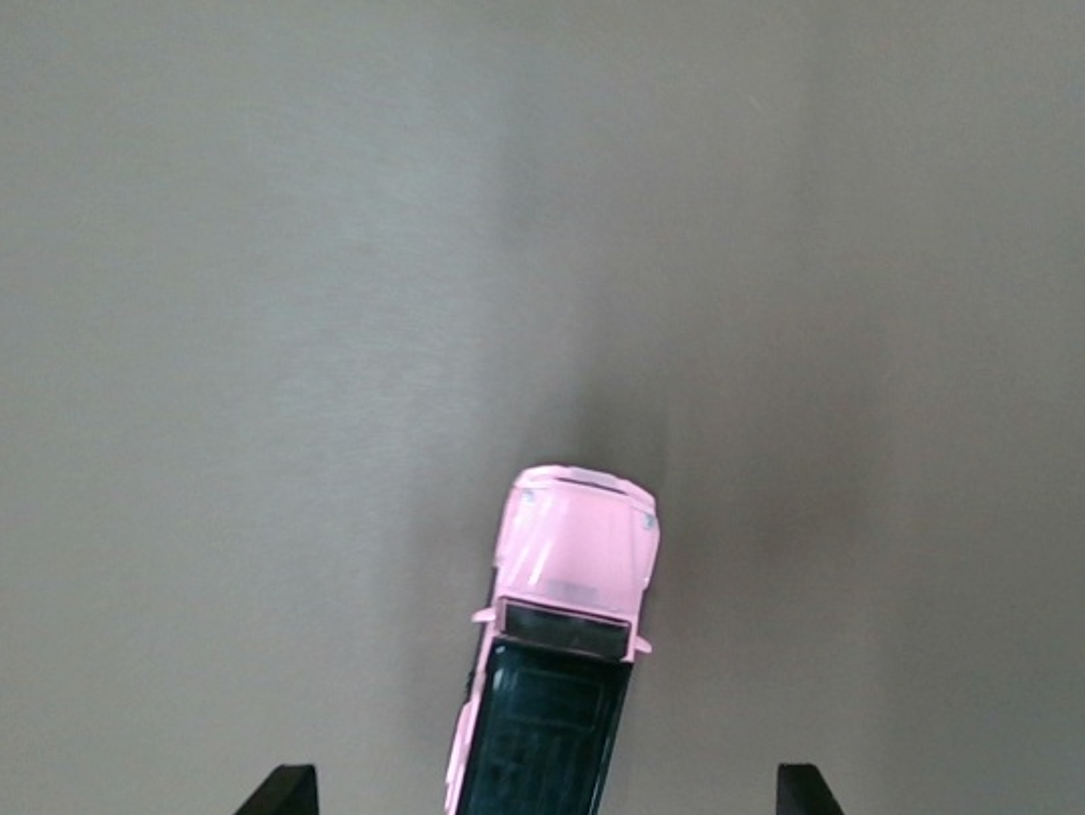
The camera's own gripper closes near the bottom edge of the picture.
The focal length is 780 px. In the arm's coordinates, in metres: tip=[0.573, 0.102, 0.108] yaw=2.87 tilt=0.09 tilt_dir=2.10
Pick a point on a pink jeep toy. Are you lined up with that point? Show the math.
Pink jeep toy: at (562, 643)
Where the gripper would land: (548, 672)
Offset right in the picture ≈ 0.004 m
Offset up in the picture ≈ 0.007 m
Picture right, in the arm's axes = (cos(yaw), sin(yaw)) = (cos(2.87), sin(2.87)) = (-0.963, 0.268)
Picture up, in the arm's axes = (-sin(yaw), cos(yaw)) = (-0.268, -0.963)
Move = offset right × picture right + offset up × picture up = 0.004 × (-0.963, 0.268) + 0.007 × (-0.268, -0.963) = (-0.006, -0.006) m
Goal = tip + move = (0.573, 0.102) + (-0.006, -0.006) = (0.567, 0.096) m
Distance to move = √((-0.006)² + (-0.006)²) = 0.008 m
Lined up (within 0.02 m)? 0.008 < 0.02, so yes
